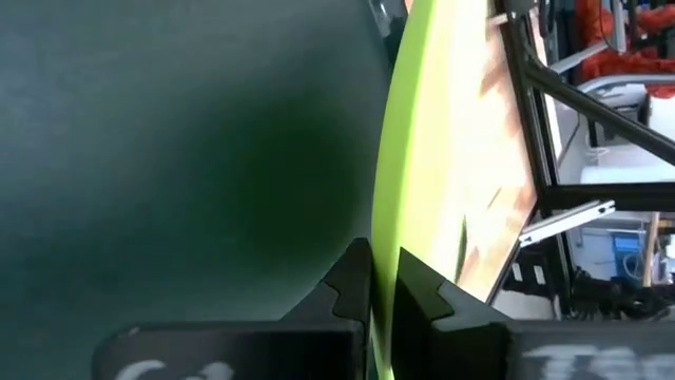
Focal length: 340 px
- the point at x=222, y=158 farther than the point at x=403, y=277 by: 0.12 m.
- sensor-to-point at x=575, y=195 distance: 0.56 m.
- distance from camera to the point at x=74, y=364: 0.15 m.
- the point at x=267, y=53 range from camera: 0.22 m.
- Distance (the point at x=516, y=175, the point at x=267, y=53): 0.45 m.
